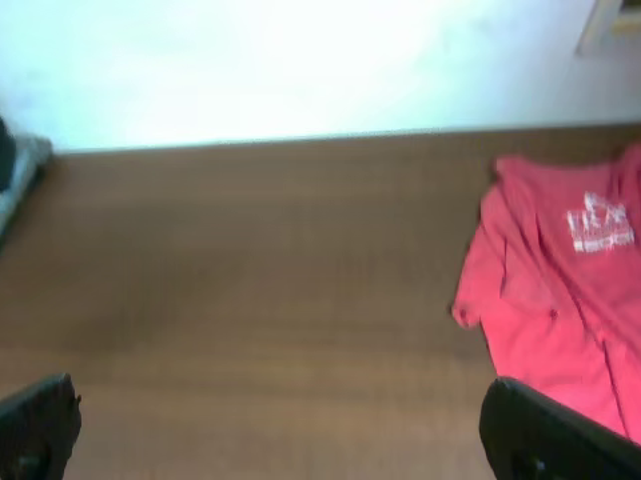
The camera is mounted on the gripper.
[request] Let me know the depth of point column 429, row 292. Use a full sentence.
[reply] Point column 429, row 292 sits 58.7 cm from the camera.
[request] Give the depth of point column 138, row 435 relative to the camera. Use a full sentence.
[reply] Point column 138, row 435 sits 49.4 cm from the camera.
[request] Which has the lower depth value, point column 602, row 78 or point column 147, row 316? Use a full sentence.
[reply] The nearer to the camera, of point column 602, row 78 and point column 147, row 316, is point column 147, row 316.
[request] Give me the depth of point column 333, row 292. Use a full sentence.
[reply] Point column 333, row 292 lies at roughly 59.5 cm from the camera.
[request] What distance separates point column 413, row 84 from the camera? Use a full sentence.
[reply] Point column 413, row 84 is at a depth of 74.3 cm.
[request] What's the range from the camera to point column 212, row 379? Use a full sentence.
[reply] Point column 212, row 379 appears at a camera distance of 53.0 cm.
